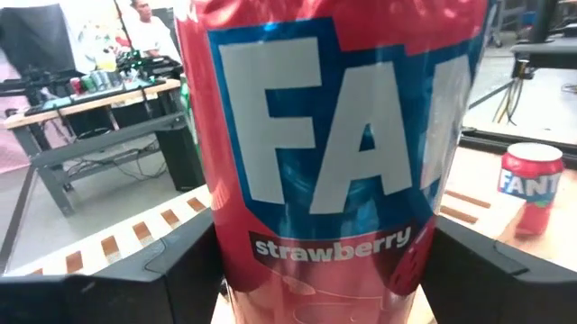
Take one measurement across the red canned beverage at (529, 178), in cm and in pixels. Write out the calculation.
Real size ≈ 12.6 cm
Endpoints: (522, 234), (535, 143)
Size in the image = √((535 - 522)² + (234 - 143)²) = 92 px
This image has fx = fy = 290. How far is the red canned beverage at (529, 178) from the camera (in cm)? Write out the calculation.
Depth = focal length × real size / size in the image = 290 × 12.6 / 92 = 39.7 cm
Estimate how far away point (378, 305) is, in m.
0.07
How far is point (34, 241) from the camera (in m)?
2.09
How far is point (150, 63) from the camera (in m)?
2.76
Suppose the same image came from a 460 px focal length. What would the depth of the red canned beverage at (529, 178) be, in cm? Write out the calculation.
Depth = focal length × real size / size in the image = 460 × 12.6 / 92 = 63.0 cm
